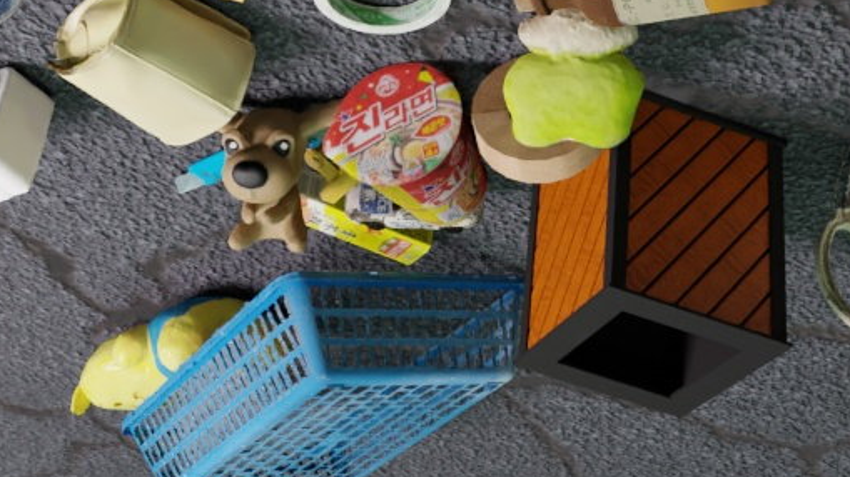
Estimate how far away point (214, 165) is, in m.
1.238
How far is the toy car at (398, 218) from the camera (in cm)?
122.4
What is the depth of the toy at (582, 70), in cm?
101.9
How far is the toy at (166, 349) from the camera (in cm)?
149.0
